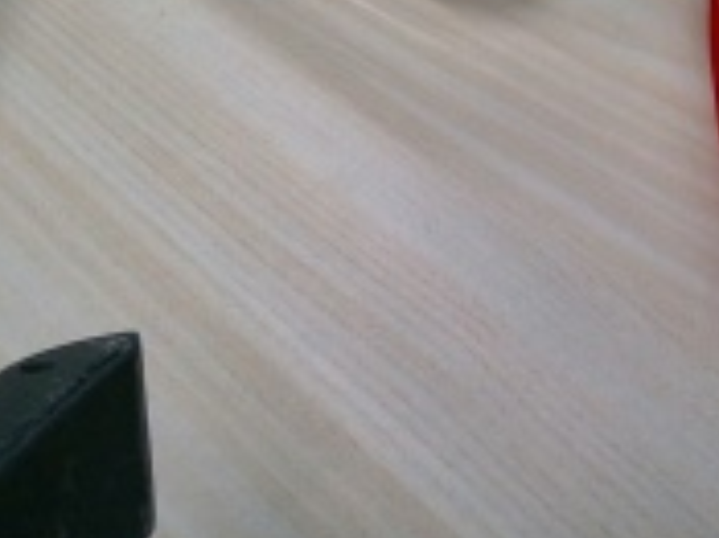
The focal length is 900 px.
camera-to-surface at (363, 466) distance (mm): 132
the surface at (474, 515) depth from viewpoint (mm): 125
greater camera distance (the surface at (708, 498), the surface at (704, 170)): surface at (704, 170)
